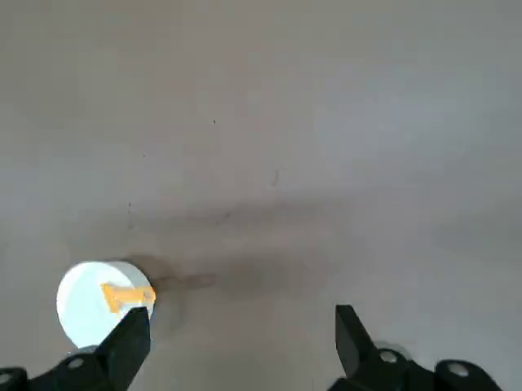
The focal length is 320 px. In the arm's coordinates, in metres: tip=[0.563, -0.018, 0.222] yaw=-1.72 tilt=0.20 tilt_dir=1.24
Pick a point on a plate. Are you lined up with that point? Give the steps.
Plate: at (91, 306)
Going straight down, the gripper lands at: (291, 228)
Gap right in the image ~ -0.265 m
Gap up in the image ~ -0.111 m
Image right, in the arm's axes = (cos(yaw), sin(yaw)) = (cos(-1.72), sin(-1.72)) = (-0.149, -0.989)
Image up, in the arm's axes = (-sin(yaw), cos(yaw)) = (0.989, -0.149)
Move = gap right * image right + gap up * image up = -0.265 * (-0.149, -0.989) + (-0.111) * (0.989, -0.149) = (-0.070, 0.279) m
Target = tip + move = (0.563, -0.018) + (-0.070, 0.279) = (0.493, 0.261) m
Distance to move = sqrt((-0.070)**2 + 0.279**2) = 0.288 m
Lined up (within 0.02 m)? 0.288 >= 0.02, so no
